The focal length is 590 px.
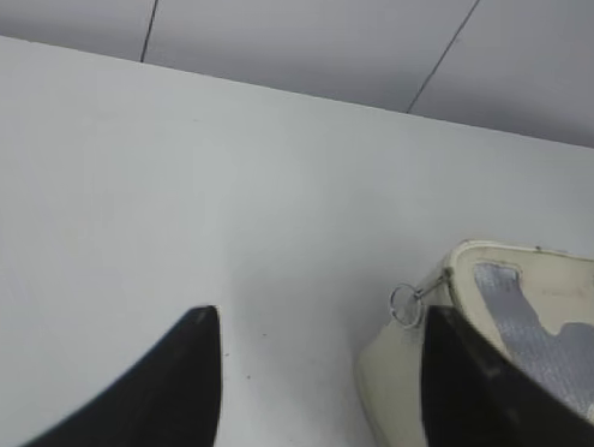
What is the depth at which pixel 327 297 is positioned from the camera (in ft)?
1.699

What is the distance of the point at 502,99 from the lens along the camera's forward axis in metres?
0.847

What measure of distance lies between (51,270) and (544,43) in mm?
674

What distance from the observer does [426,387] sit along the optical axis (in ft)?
0.384

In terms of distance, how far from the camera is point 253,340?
0.463 meters

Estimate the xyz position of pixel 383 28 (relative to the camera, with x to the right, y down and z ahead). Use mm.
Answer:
(108, -243, 722)

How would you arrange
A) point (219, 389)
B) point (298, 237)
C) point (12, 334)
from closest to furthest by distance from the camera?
point (219, 389) → point (12, 334) → point (298, 237)

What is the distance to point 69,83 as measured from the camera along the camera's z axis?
0.576m

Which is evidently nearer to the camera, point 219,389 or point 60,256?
point 219,389

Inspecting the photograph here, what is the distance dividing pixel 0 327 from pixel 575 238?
626 mm

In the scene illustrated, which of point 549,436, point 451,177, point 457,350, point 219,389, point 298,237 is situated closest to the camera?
point 549,436

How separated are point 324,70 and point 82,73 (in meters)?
0.304

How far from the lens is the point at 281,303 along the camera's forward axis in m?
0.496

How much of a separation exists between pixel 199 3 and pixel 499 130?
0.498 meters

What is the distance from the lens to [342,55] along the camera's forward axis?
0.744 m

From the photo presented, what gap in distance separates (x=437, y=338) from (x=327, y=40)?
66.3 centimetres

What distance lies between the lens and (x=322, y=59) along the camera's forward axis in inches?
29.26

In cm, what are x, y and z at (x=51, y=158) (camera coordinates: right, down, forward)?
(-21.0, -5.6, 50.8)

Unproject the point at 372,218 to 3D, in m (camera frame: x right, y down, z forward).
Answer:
(0.078, -0.006, 0.608)

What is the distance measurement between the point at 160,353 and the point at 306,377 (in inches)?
14.78

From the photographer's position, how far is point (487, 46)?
77.0 centimetres

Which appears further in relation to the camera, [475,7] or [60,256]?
[475,7]

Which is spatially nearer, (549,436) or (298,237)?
(549,436)
